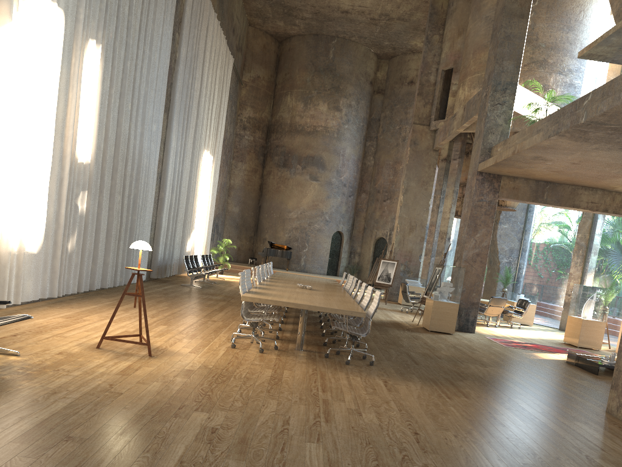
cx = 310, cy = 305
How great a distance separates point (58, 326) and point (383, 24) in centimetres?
2139

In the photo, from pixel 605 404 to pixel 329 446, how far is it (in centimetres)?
477

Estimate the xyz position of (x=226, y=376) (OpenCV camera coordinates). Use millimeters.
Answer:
(-904, 750, 5696)

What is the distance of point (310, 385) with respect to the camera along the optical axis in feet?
19.0

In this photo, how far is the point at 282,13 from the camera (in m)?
23.5

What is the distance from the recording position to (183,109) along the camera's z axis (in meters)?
15.1

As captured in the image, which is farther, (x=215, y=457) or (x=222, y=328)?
(x=222, y=328)

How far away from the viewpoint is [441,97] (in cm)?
1934

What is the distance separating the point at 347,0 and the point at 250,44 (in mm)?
5915

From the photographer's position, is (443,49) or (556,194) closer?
(556,194)

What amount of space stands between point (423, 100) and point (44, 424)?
18664mm

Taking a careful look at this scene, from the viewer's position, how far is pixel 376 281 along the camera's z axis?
1837cm

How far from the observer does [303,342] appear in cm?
774

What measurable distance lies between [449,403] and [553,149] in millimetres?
6134

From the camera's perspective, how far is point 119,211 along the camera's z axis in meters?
11.3

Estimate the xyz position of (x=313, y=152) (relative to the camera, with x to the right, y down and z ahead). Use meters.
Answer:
(0.10, -7.39, 25.74)

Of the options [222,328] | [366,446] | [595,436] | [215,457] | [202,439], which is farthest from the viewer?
[222,328]

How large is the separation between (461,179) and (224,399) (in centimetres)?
1863

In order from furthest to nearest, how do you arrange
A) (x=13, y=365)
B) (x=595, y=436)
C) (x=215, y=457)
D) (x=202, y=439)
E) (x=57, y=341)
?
(x=57, y=341), (x=595, y=436), (x=13, y=365), (x=202, y=439), (x=215, y=457)

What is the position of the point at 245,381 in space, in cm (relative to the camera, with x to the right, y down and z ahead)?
(-68, 79, 559)

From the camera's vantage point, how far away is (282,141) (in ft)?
86.2

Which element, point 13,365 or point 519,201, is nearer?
point 13,365

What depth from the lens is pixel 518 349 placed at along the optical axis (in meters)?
11.2
